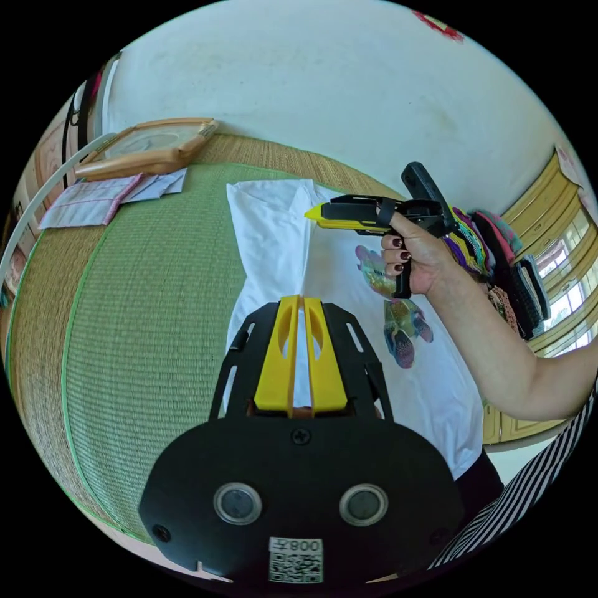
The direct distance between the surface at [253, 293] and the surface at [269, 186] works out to 251 mm.
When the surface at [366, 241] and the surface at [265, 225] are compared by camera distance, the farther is the surface at [366, 241].
